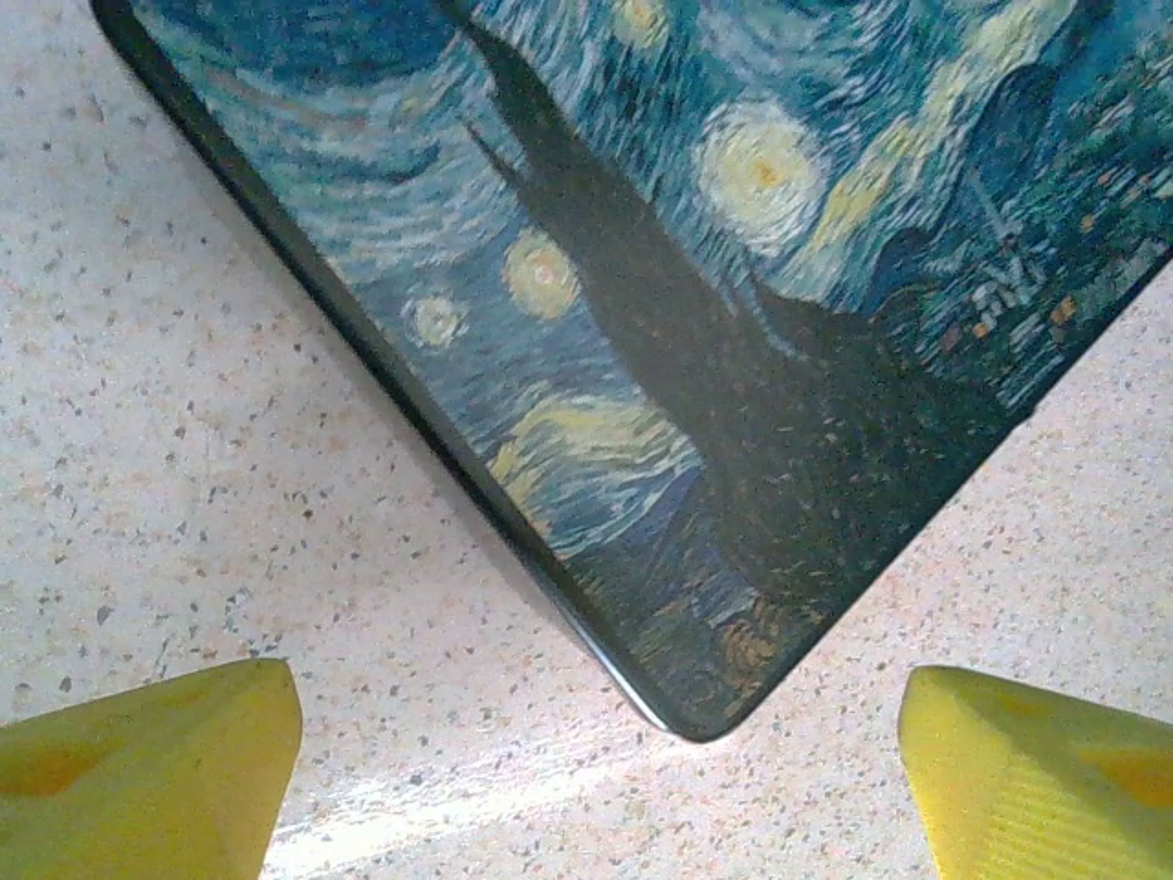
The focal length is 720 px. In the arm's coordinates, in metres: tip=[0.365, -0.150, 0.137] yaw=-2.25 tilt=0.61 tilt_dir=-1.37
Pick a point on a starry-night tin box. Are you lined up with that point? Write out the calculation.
Starry-night tin box: pixel (734, 275)
Going straight down, the gripper lands at: (426, 550)
Gap right in the picture ≈ 0.047 m
Gap up in the picture ≈ 0.066 m
Picture right, in the arm's axes = (cos(yaw), sin(yaw)) = (cos(-2.25), sin(-2.25)) = (-0.628, -0.778)
Picture up, in the arm's axes = (-sin(yaw), cos(yaw)) = (0.778, -0.628)
Move = gap right × picture right + gap up × picture up = 0.047 × (-0.628, -0.778) + 0.066 × (0.778, -0.628) = (0.022, -0.078) m
Goal = tip + move = (0.365, -0.150) + (0.022, -0.078) = (0.387, -0.228) m
Distance to move = √(0.022² + (-0.078)²) = 0.081 m
Lined up (within 0.02 m)? 0.081 ≥ 0.02, so no
